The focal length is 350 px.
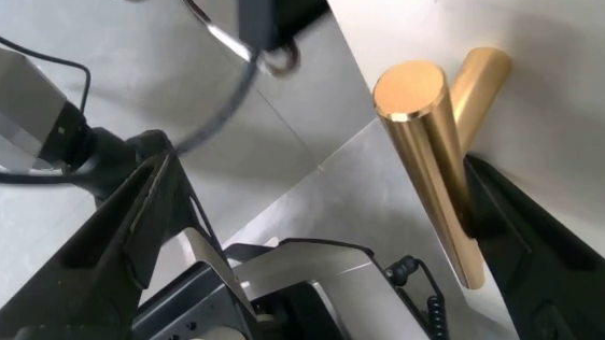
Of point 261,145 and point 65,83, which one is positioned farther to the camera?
point 261,145

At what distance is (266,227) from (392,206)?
33.8 cm

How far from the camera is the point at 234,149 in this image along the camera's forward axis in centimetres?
75.4

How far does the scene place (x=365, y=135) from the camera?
86.8 centimetres

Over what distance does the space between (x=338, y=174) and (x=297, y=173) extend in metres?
0.103

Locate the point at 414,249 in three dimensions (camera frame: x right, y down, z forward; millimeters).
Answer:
(230, 163, 730)

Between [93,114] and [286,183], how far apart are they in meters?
0.461

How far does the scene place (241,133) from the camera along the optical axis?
2.398ft

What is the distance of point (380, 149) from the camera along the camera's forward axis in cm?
86.8

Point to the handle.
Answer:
(431,161)

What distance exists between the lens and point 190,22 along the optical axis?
0.538m

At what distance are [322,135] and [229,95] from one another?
249 mm

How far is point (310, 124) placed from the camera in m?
0.778

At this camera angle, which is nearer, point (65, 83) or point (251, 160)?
point (65, 83)

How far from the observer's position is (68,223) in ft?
2.237

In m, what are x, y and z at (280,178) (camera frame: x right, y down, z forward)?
(-0.056, 0.021, 0.872)

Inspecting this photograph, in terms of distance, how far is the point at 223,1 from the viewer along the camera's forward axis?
0.530 meters
